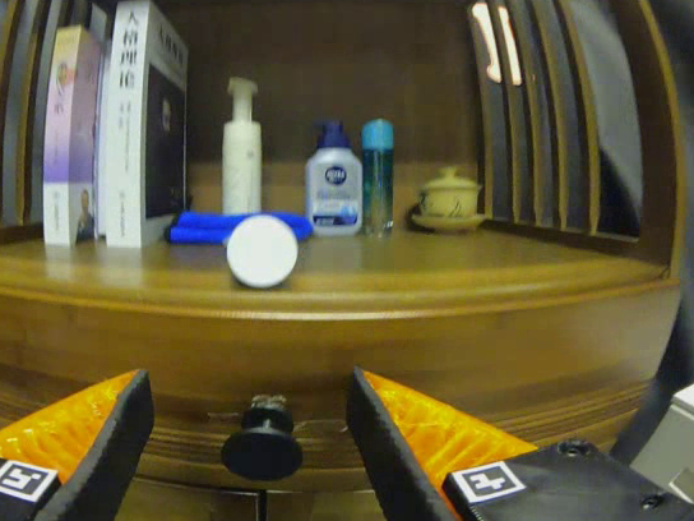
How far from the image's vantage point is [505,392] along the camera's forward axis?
8.86 inches

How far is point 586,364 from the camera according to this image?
0.760ft

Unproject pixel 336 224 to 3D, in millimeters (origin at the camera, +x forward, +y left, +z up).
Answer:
(436, 11, 43)

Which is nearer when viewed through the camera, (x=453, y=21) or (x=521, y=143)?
(x=521, y=143)

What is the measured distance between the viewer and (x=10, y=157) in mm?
295

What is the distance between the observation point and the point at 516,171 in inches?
17.90

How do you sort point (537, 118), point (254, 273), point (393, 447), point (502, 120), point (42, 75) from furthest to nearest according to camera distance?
point (502, 120) → point (537, 118) → point (42, 75) → point (254, 273) → point (393, 447)

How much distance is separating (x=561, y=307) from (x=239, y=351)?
179 mm

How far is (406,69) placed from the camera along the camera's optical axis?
51.6 cm

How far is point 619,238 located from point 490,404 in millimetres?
192

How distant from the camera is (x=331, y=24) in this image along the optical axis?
0.493 metres

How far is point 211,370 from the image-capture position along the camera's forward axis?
0.198 m

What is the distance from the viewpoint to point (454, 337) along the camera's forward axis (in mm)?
212

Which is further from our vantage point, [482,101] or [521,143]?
[482,101]

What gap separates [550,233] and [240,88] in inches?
14.52

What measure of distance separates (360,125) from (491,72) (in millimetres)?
205

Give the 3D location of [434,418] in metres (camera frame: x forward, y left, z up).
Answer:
(0.119, -0.029, -0.055)
